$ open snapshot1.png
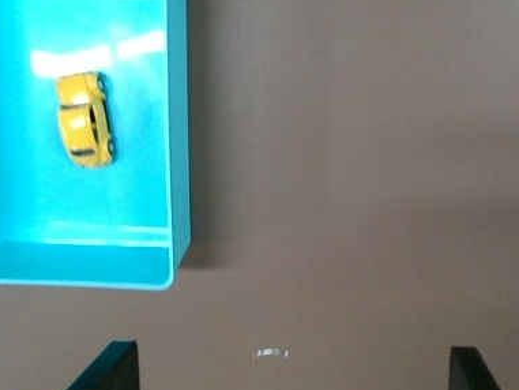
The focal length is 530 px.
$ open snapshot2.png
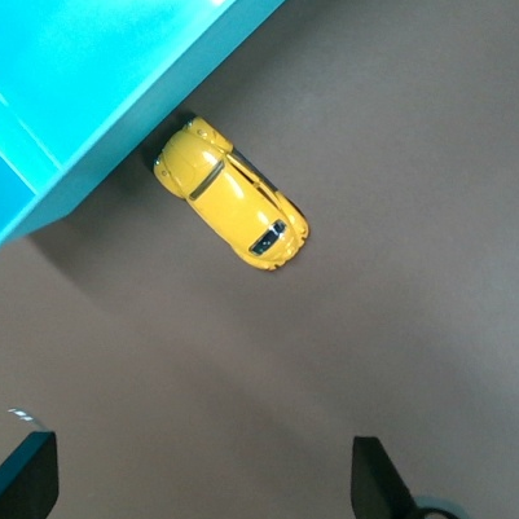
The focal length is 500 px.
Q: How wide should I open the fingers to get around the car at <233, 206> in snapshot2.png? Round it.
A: Approx. 4 centimetres
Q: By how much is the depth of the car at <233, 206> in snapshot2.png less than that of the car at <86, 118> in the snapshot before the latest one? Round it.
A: 26 centimetres
